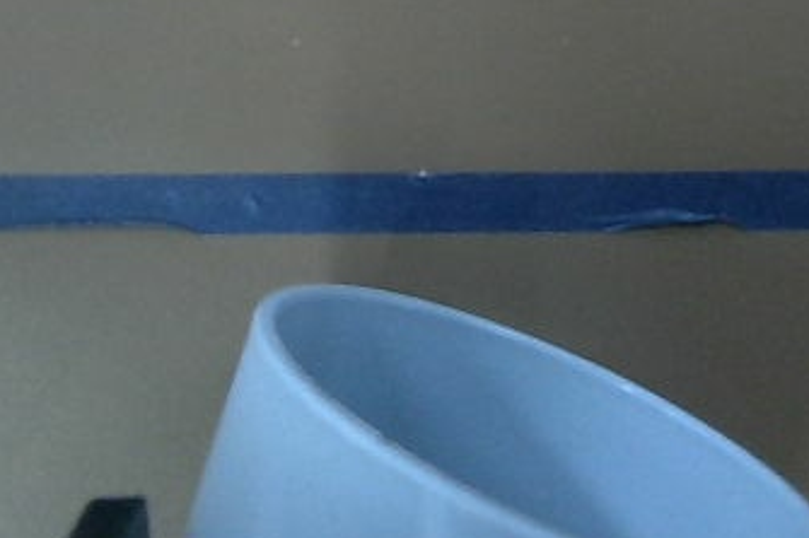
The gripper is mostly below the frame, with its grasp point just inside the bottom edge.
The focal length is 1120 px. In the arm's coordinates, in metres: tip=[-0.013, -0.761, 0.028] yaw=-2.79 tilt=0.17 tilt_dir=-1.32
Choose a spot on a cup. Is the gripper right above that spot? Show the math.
Cup: pixel (472, 495)
Spot straight below the gripper: (487, 515)
Offset right in the image ≈ -0.004 m
Offset up in the image ≈ 0.013 m
Image right, in the arm's axes = (cos(yaw), sin(yaw)) = (cos(-2.79), sin(-2.79)) = (-0.939, -0.344)
Image up, in the arm's axes = (-sin(yaw), cos(yaw)) = (0.344, -0.939)
Move = offset right × image right + offset up × image up = -0.004 × (-0.939, -0.344) + 0.013 × (0.344, -0.939) = (0.008, -0.011) m
Goal = tip + move = (-0.013, -0.761) + (0.008, -0.011) = (-0.005, -0.772) m
Distance to move = √(0.008² + (-0.011)²) = 0.014 m
Lined up (within 0.02 m)? 0.014 < 0.02, so yes
